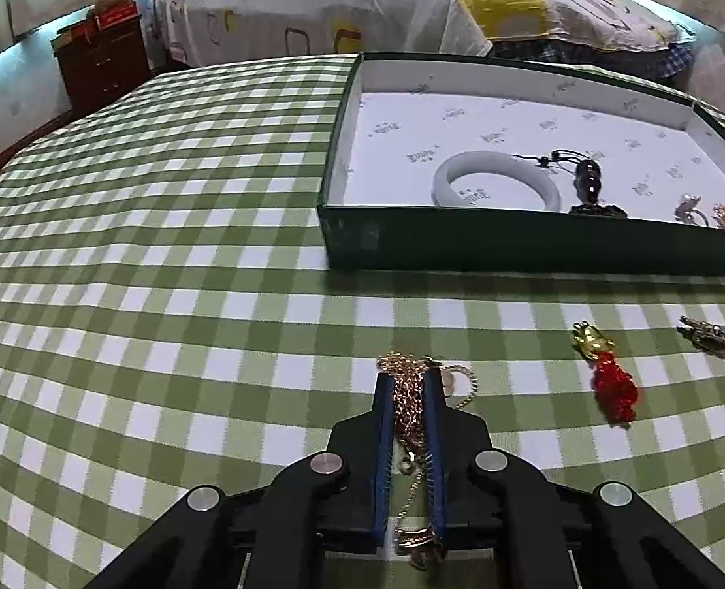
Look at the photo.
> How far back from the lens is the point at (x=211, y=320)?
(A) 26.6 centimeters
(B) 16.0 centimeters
B
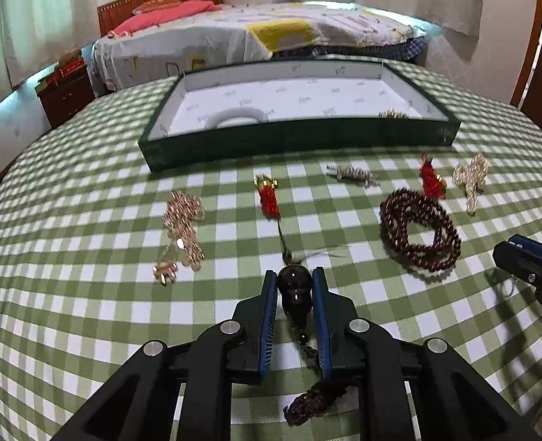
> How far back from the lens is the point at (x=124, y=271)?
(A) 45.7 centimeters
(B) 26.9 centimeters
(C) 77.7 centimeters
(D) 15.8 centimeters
D
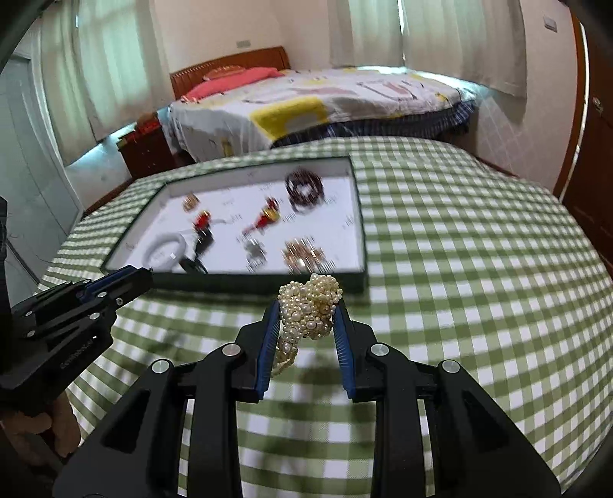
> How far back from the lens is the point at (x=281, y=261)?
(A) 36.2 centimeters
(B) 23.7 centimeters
B
